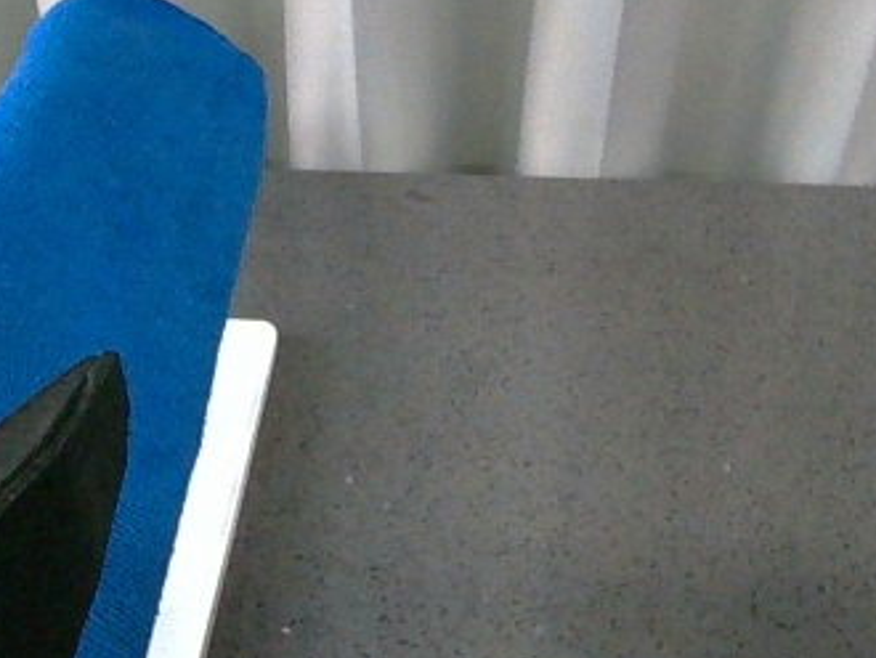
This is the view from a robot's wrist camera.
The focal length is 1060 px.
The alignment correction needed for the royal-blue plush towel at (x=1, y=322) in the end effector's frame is 13.0 cm left and 10.7 cm down.
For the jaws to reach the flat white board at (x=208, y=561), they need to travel 10.0 cm left, 25.7 cm down and 19.7 cm forward.
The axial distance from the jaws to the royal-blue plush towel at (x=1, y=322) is 15.0 cm.
